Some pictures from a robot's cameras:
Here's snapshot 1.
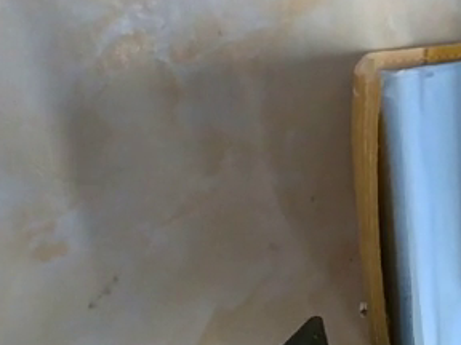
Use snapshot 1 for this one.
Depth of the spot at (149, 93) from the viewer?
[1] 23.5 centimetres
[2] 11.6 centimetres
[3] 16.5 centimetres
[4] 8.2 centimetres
3
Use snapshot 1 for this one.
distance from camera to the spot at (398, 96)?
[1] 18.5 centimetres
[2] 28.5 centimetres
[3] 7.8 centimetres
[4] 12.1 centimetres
1
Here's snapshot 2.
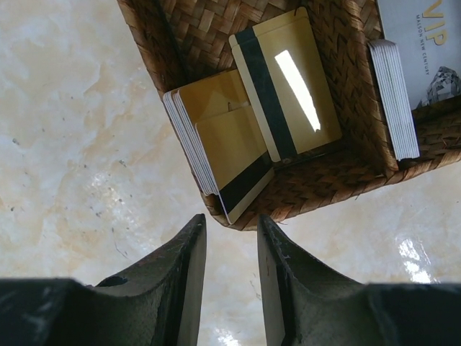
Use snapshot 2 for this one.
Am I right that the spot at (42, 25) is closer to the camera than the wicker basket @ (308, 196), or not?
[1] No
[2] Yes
1
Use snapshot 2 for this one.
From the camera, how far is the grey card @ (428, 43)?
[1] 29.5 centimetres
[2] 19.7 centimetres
2
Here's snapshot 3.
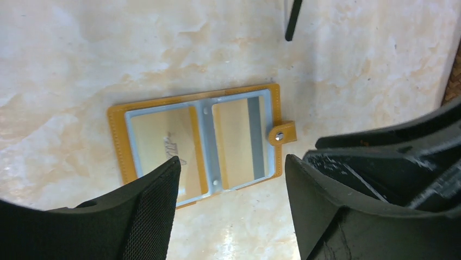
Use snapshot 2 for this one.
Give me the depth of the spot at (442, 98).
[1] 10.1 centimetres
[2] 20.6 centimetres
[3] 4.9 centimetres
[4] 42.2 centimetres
2
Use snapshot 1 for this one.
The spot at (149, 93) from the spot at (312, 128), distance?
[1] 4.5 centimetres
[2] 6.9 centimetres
1
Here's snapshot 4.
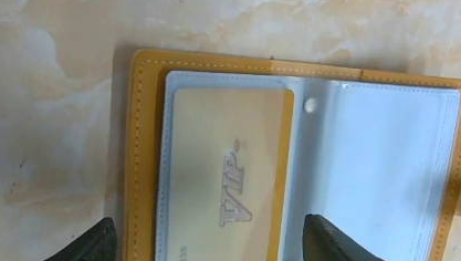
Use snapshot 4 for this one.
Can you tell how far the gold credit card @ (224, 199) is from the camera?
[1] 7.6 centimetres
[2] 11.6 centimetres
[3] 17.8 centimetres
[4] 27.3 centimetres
3
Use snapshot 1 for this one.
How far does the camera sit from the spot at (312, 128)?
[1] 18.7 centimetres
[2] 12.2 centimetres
1
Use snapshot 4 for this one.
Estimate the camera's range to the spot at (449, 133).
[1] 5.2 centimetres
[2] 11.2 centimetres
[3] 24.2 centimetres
3
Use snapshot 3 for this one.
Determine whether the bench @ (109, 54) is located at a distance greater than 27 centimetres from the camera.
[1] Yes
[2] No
2
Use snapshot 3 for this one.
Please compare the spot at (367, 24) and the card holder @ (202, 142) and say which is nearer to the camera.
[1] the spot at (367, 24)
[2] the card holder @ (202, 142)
2
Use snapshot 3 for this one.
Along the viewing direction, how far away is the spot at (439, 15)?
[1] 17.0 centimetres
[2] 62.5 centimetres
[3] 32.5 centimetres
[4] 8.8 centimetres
3
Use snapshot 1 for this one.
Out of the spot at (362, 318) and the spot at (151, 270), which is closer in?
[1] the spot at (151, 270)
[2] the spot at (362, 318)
1
